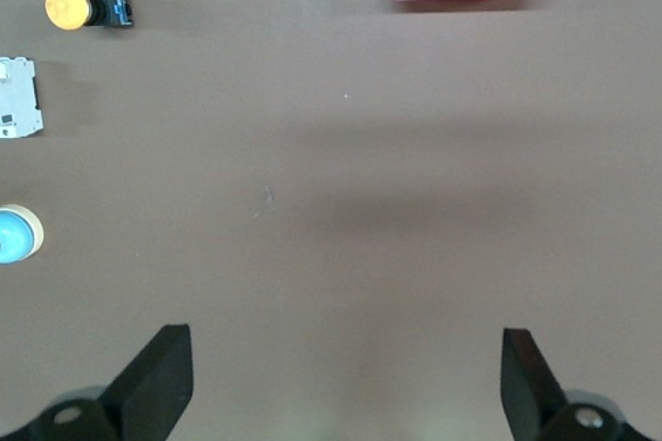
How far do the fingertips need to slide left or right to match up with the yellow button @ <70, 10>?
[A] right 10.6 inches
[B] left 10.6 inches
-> B
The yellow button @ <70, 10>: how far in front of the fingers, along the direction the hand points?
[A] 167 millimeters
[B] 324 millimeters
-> B
